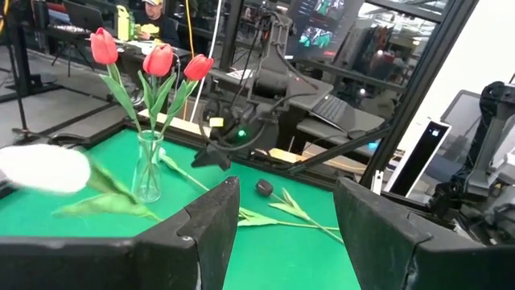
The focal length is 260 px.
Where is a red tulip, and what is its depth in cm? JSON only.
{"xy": [105, 51], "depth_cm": 35.6}
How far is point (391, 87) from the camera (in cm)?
341.1
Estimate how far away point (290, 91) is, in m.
0.51
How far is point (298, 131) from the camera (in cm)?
101.2
